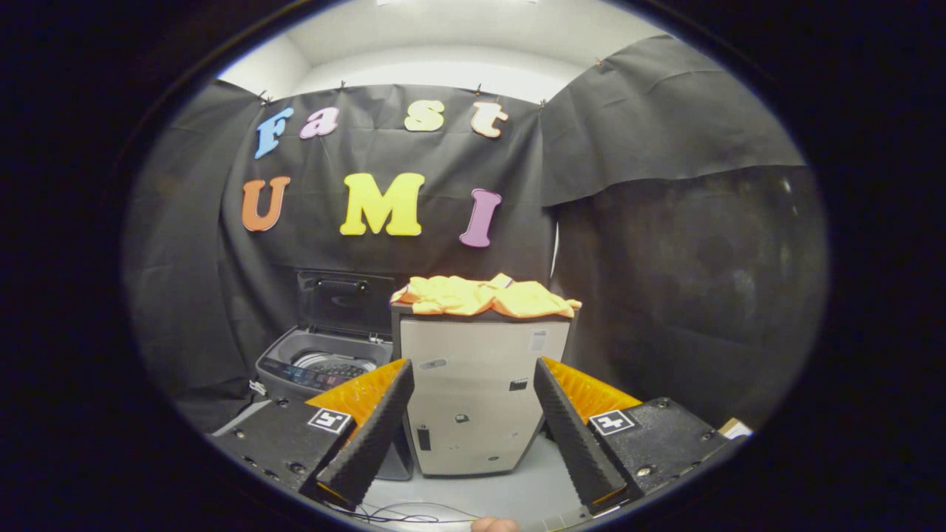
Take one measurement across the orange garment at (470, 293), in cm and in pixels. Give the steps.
Actual size: about 35.2 cm
Endpoints: (398, 291), (562, 297)
Size in pixels = sqrt((562 - 398)^2 + (297 - 291)^2) = 164 px
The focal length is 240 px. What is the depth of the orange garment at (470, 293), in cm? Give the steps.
Depth = focal length * actual size / size in pixels = 240 * 35.2 / 164 = 51.5 cm
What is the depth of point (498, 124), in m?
1.005
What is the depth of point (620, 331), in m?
0.672
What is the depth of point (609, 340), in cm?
71.3
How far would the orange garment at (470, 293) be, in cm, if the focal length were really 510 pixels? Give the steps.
Depth = focal length * actual size / size in pixels = 510 * 35.2 / 164 = 109.5 cm
